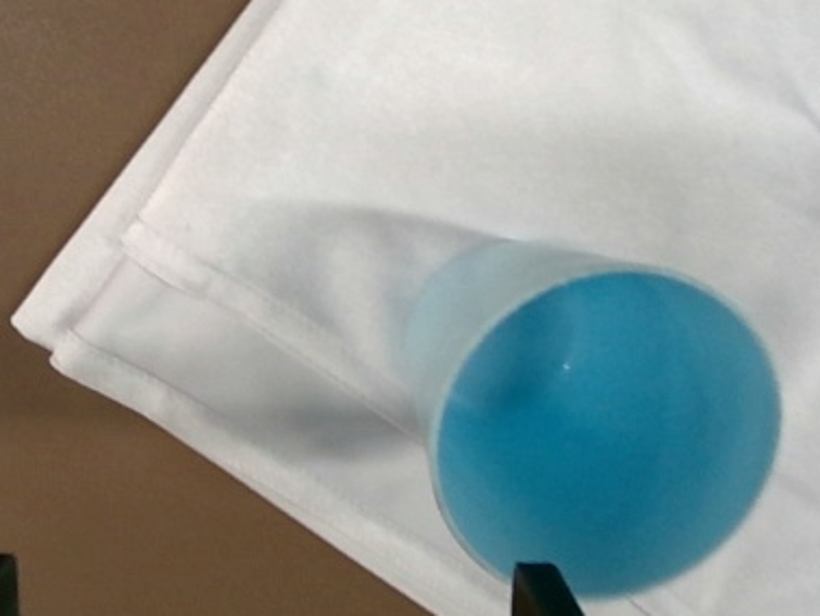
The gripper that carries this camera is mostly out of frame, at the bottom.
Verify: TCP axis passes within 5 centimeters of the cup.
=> nope
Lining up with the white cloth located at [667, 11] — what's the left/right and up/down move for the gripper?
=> Shift it 11.0 centimeters to the right and 13.3 centimeters up.
